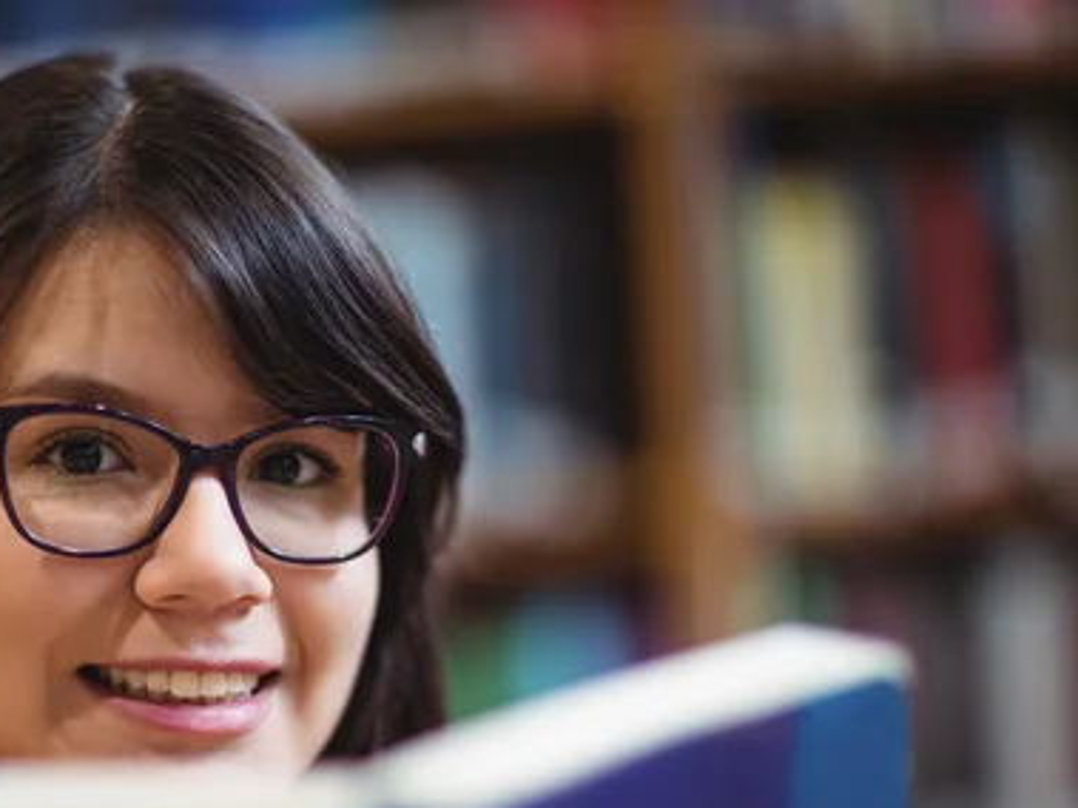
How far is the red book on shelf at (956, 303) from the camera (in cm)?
161.2
